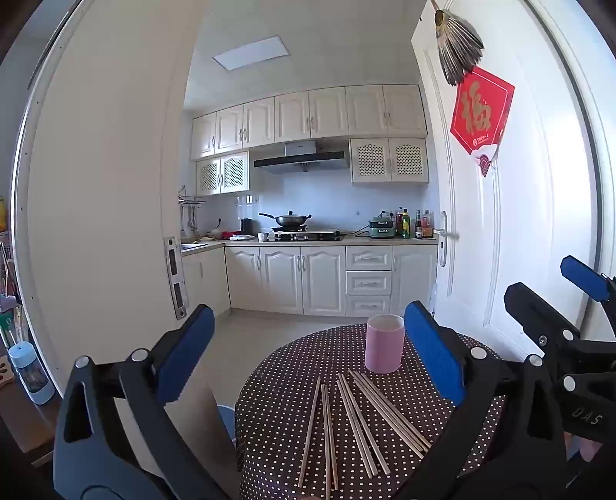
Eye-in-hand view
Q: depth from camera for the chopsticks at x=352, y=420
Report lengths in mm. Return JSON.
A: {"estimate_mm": 288}
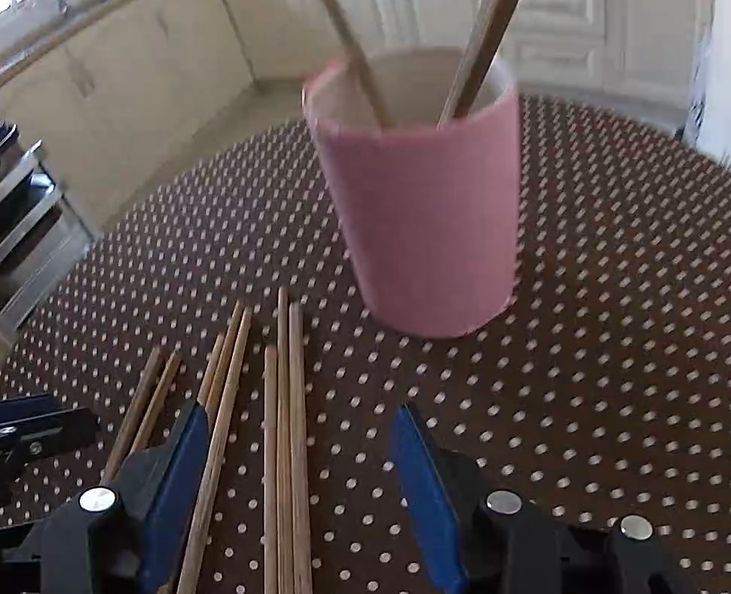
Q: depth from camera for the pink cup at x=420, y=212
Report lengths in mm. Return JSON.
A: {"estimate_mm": 154}
